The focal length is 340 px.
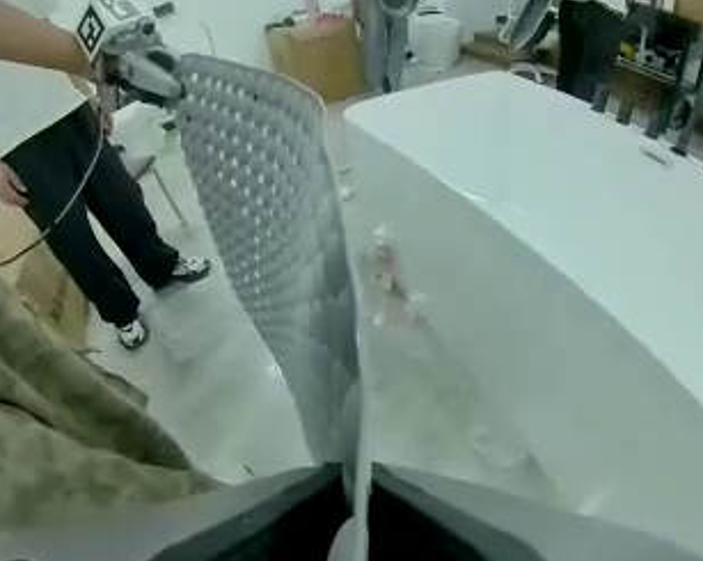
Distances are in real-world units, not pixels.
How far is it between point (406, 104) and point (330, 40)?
1959 millimetres

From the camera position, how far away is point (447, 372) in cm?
104.4

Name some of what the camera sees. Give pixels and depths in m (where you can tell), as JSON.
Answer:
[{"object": "tub", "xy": [623, 314], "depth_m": 0.449}, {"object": "mat", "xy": [278, 232]}]

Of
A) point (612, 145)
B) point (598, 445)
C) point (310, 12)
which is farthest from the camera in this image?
point (310, 12)

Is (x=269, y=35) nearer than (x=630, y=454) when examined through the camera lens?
No

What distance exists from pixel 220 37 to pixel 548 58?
3.084 meters

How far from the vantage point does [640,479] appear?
1.556 feet

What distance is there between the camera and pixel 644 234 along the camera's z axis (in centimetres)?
56.5

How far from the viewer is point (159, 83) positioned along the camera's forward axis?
0.394 m

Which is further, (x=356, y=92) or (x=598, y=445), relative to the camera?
(x=356, y=92)

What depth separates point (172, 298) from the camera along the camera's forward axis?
4.660 ft

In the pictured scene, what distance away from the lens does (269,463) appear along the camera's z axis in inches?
35.46

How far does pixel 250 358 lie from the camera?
1154 mm

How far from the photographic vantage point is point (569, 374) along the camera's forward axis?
1.931ft

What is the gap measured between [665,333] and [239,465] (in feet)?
3.433

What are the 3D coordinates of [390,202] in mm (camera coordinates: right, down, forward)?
(118, -237, 1033)

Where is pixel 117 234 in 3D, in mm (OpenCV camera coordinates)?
(-917, -184, 1207)

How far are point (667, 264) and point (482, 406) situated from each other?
0.632m
